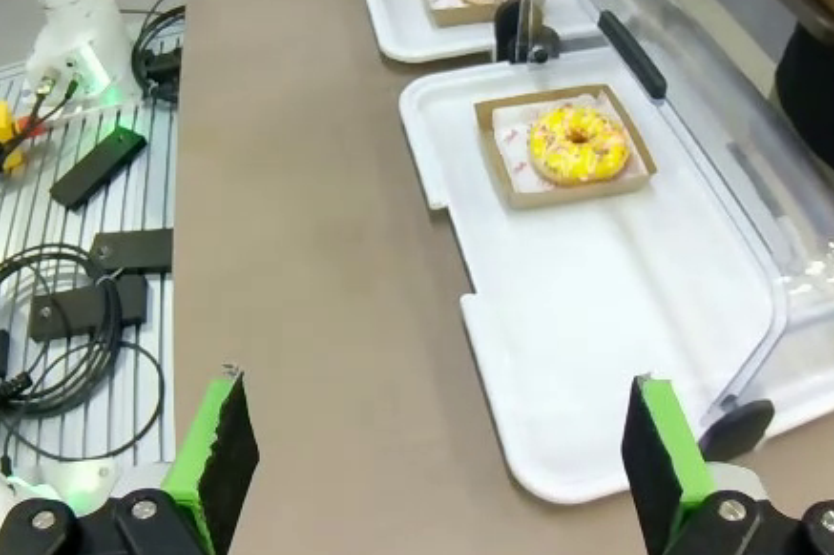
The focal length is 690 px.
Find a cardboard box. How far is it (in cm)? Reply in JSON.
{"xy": [626, 184], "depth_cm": 60.4}
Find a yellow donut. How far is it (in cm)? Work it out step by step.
Pixel: (577, 147)
Endpoints: (529, 150), (627, 137)
Apparent span = sqrt((627 - 529)^2 + (150 - 137)^2) = 99 px
True span: about 9.4 cm
Distance = focal length * true span / apparent span = 690 * 9.4 / 99 = 65.5 cm
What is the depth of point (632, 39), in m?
0.453
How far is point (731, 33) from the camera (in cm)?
220.7
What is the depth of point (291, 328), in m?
0.556
